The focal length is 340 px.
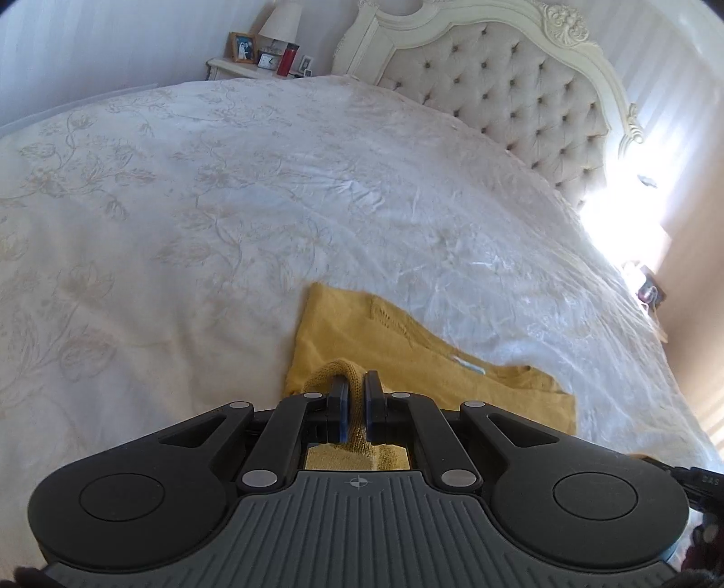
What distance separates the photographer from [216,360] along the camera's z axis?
278 millimetres

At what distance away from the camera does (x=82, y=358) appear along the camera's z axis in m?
0.21

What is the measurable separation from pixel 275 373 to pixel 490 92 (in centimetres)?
166.9

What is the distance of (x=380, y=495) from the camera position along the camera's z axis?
2.24 inches

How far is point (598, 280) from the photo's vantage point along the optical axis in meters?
0.99

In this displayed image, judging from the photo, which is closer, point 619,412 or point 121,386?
point 121,386

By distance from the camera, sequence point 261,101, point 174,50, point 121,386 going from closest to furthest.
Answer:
1. point 121,386
2. point 261,101
3. point 174,50

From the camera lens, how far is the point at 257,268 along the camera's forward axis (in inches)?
14.44

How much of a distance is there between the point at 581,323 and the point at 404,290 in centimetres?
53.2

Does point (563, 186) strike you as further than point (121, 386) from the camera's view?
Yes

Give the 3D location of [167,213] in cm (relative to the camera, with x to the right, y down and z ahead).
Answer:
(-23.9, -11.0, 36.2)

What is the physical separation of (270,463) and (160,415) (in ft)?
0.70

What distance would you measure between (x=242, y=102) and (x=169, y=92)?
0.20 meters

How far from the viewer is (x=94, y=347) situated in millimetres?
220

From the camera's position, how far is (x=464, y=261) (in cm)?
60.1

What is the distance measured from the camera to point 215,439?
72mm

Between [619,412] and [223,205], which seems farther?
[619,412]

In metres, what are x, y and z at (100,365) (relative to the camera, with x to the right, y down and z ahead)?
(-0.213, 0.052, 0.214)

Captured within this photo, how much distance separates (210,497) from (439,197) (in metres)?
0.84

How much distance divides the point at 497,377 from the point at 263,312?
0.31 metres

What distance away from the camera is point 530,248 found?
86.2 centimetres

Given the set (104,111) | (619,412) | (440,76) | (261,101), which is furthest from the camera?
(440,76)

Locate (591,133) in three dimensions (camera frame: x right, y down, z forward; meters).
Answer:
(1.181, -0.855, 1.246)
